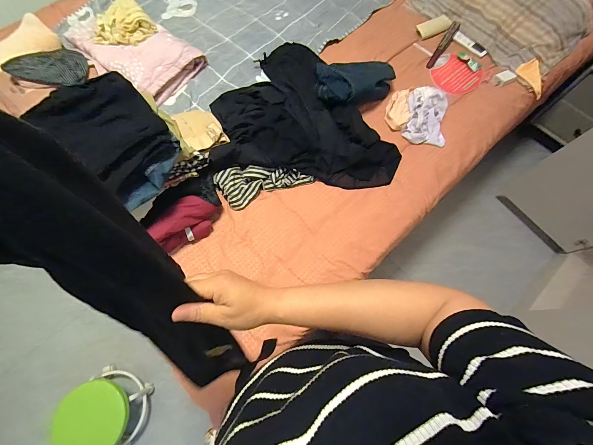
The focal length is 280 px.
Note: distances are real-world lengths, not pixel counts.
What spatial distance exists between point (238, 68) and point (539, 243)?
1.70 metres

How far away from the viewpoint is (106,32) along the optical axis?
1059mm

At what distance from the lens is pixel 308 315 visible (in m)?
0.33

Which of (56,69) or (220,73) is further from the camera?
(220,73)

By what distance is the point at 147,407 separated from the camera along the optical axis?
1157 mm

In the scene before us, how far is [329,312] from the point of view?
329mm

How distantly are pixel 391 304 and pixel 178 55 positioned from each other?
1.19 m

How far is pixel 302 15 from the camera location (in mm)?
1312

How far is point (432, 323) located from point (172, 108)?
117.3 cm

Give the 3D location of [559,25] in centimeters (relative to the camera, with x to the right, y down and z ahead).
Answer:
(117.0, -87.4, 123.0)

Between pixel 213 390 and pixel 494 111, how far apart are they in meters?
1.41

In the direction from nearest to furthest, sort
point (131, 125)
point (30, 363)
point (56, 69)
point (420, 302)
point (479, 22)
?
1. point (420, 302)
2. point (131, 125)
3. point (56, 69)
4. point (479, 22)
5. point (30, 363)

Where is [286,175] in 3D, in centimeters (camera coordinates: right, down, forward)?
(-3.5, -16.4, 96.5)

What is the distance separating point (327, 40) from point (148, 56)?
2.423 ft

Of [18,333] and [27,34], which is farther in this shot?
[18,333]

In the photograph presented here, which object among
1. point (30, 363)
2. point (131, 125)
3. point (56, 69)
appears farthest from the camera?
point (30, 363)

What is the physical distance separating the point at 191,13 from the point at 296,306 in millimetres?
1536

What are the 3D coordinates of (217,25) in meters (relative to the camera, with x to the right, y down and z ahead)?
(-0.368, -0.915, 1.285)

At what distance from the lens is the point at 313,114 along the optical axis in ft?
3.03

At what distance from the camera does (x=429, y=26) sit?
4.204 ft

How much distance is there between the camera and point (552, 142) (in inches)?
65.05

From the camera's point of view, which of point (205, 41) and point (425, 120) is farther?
point (205, 41)

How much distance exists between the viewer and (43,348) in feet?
4.76
